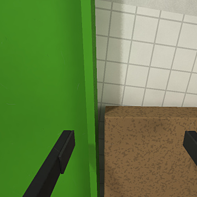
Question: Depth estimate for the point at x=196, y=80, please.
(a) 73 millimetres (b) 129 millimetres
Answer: b

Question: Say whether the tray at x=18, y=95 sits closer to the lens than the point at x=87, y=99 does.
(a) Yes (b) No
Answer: b

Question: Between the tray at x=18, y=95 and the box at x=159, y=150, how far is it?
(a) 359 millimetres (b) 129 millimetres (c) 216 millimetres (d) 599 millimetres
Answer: b

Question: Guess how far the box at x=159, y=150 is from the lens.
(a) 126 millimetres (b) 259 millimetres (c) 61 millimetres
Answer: a

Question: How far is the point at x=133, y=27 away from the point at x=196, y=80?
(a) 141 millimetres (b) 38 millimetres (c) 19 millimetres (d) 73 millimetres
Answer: d

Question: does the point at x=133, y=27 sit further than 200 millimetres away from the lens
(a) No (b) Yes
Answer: a

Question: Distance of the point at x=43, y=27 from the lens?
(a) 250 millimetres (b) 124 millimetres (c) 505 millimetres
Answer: b

